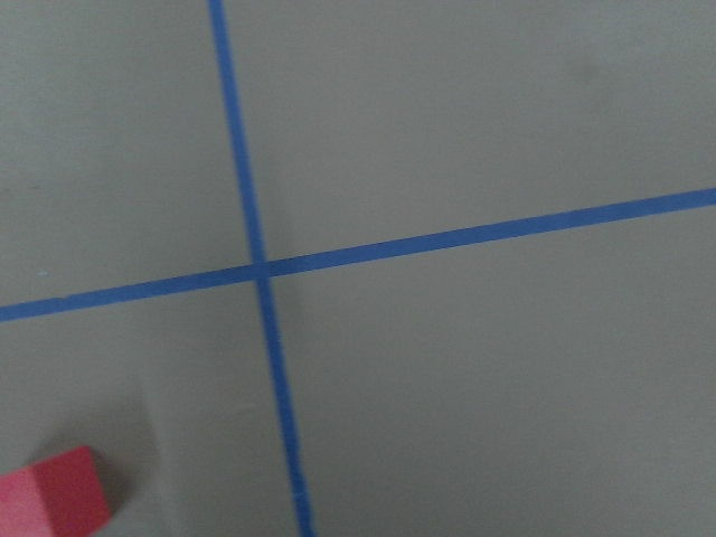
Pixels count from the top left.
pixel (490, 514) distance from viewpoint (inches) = 11.9
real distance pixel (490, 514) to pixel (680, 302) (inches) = 6.5
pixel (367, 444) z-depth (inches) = 12.4
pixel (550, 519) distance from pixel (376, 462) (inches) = 4.1
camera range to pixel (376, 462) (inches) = 12.3
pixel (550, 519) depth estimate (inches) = 11.7
